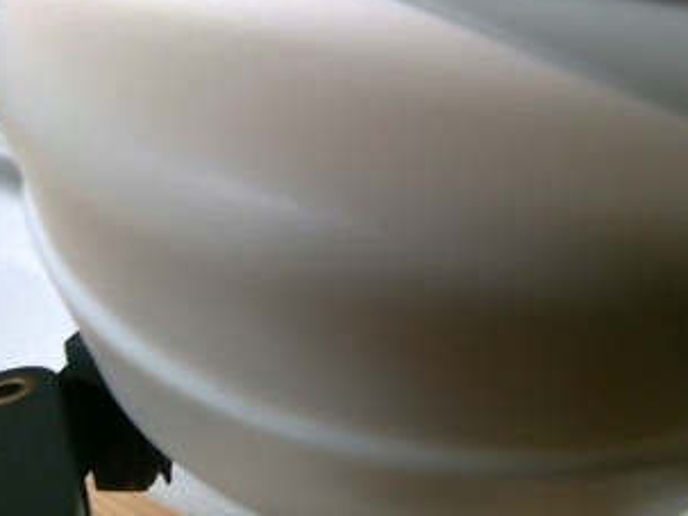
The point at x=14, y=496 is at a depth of 51 mm.
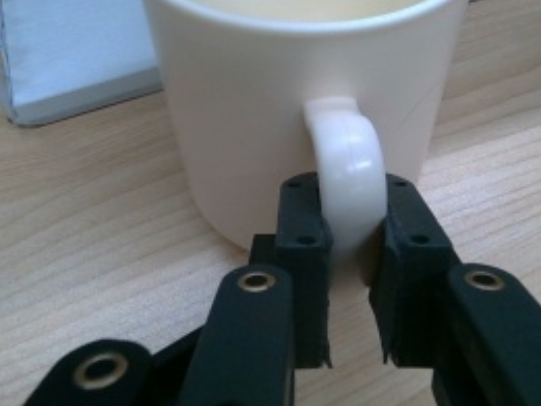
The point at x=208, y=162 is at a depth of 127 mm.
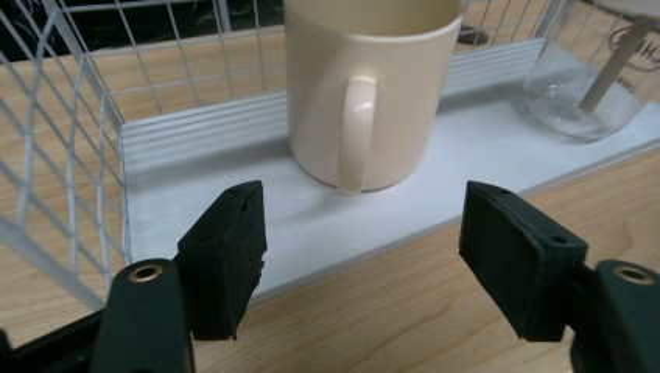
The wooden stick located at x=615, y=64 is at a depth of 191 mm.
